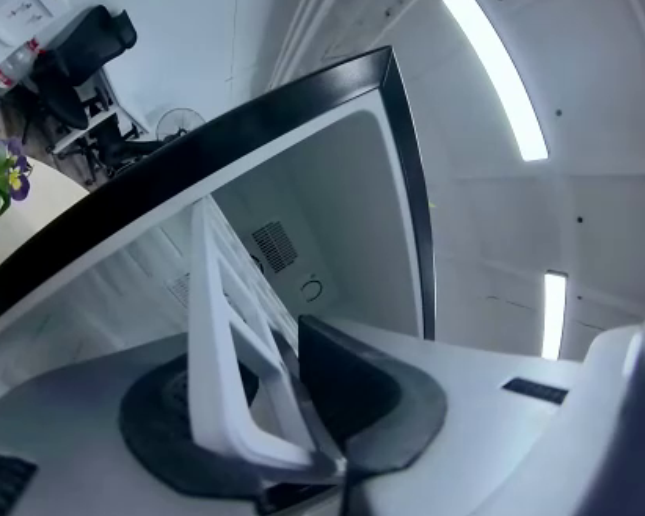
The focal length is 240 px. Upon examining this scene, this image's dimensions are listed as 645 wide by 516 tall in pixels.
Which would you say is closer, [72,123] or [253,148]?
[253,148]

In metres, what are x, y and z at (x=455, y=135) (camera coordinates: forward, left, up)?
(2.609, -1.731, 1.430)

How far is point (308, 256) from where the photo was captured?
40.6 cm

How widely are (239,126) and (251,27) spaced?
3238 millimetres

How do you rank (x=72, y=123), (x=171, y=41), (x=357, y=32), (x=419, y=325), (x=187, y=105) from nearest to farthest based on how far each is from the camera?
(x=419, y=325), (x=72, y=123), (x=171, y=41), (x=357, y=32), (x=187, y=105)

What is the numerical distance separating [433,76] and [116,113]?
11.002ft

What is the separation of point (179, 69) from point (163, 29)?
29.44 inches

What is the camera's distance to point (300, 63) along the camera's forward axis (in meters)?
2.860

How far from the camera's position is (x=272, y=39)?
7.738ft

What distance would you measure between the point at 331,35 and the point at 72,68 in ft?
9.856

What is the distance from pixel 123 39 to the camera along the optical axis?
879mm

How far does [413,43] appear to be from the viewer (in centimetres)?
204.2

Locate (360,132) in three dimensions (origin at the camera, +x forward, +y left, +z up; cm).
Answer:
(14.5, -2.8, 8.2)

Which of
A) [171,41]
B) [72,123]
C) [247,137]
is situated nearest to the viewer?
[247,137]

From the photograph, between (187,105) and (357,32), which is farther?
(187,105)

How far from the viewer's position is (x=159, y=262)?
28.1cm

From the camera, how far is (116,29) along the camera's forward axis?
77.0 centimetres

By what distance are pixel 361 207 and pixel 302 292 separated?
0.855 ft

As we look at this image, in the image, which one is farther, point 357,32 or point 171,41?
point 357,32

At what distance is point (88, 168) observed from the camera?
4.841 ft

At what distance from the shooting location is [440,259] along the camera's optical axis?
458.0 centimetres

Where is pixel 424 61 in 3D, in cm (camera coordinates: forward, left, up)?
(214.9, -131.3, 218.0)

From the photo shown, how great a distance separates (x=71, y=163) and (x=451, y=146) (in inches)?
168.61
